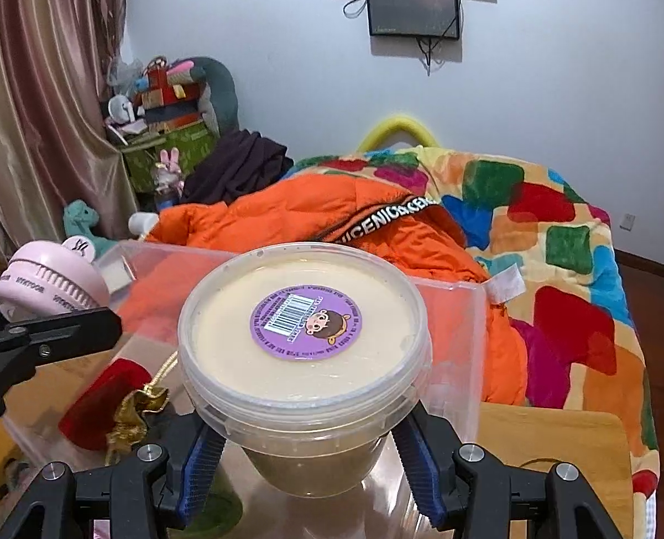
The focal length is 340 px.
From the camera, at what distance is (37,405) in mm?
190

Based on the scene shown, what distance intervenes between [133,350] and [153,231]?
0.794 ft

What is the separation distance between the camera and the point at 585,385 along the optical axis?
0.333 m

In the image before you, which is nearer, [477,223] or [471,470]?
[471,470]

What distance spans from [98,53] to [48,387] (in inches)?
83.68

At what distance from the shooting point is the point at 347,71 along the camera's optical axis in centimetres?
145.7

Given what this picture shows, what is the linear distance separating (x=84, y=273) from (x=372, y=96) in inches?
64.79

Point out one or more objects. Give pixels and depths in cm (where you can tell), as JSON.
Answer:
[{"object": "clear bin", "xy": [457, 322]}, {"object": "pink gadget", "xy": [48, 278], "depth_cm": 10.9}, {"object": "wooden desk", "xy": [562, 449], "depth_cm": 15.5}, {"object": "patchwork blanket", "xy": [562, 245], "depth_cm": 52.3}]

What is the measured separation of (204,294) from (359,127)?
169.6 centimetres

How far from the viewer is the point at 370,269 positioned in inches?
3.84

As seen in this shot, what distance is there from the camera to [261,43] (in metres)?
1.462

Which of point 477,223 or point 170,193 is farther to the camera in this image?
point 170,193

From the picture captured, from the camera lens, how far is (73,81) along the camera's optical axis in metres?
1.211

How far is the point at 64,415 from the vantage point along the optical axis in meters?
0.184

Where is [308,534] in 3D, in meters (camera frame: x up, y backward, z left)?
(-0.129, -0.130, 0.009)

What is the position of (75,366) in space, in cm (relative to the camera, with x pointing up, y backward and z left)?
(-7.9, -22.4, 22.0)

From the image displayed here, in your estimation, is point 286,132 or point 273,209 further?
point 286,132

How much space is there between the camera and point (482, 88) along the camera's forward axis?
1.304 metres
